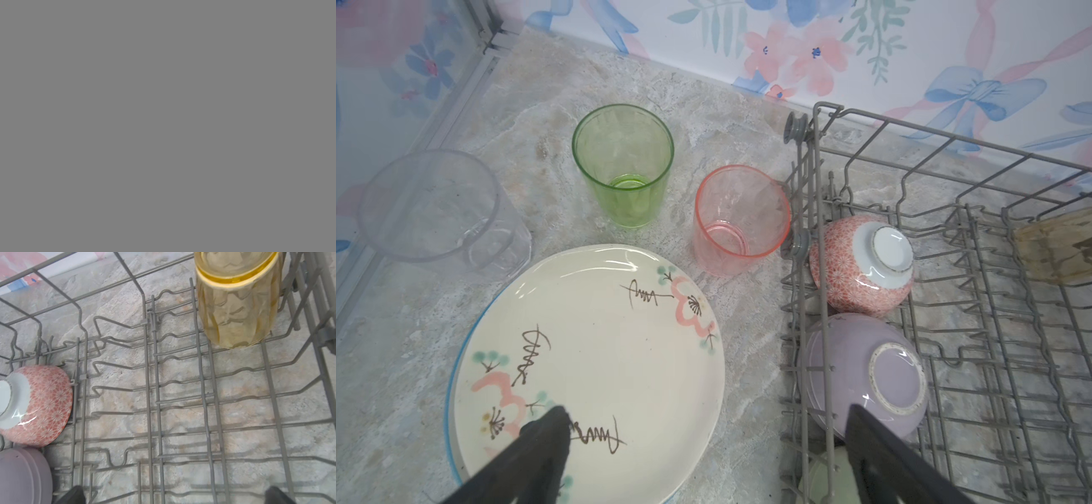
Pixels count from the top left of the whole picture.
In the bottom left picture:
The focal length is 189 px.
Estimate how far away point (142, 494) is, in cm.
22.5
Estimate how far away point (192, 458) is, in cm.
21.3
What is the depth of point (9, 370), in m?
0.347
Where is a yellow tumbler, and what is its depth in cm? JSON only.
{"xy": [238, 293], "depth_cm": 14.3}
